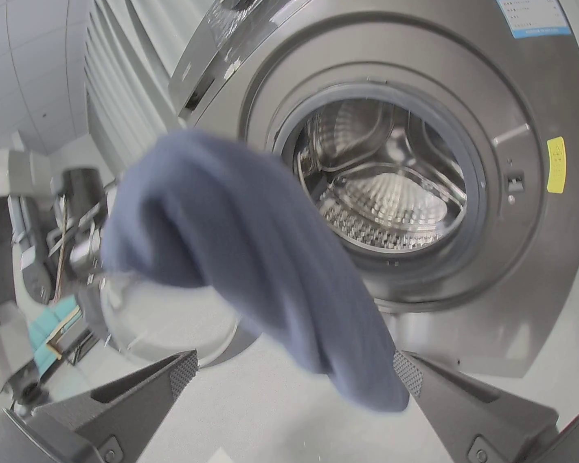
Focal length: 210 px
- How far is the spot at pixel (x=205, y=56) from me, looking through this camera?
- 26.7 centimetres
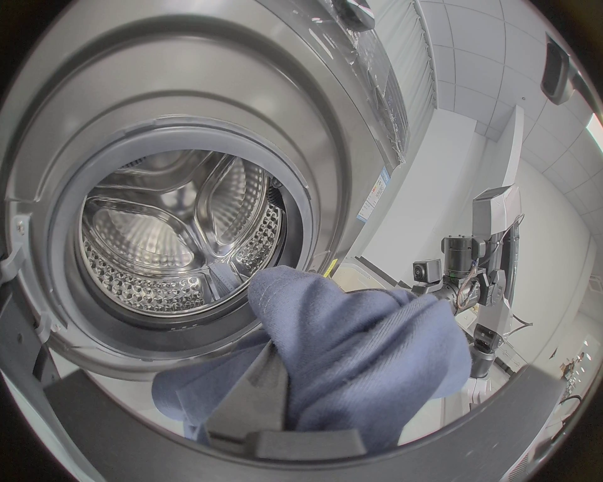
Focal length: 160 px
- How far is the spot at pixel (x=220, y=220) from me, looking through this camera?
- 44.9 centimetres
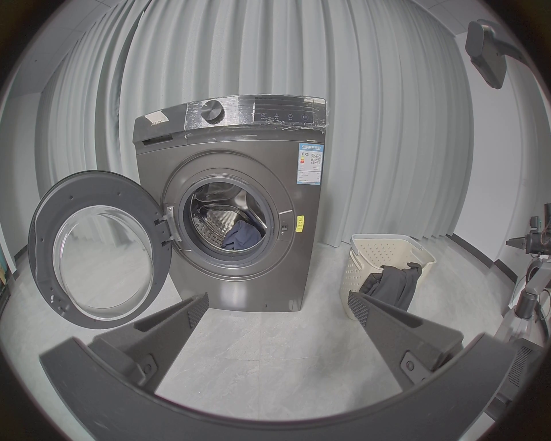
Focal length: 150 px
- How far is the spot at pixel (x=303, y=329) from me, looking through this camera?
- 56.9 centimetres
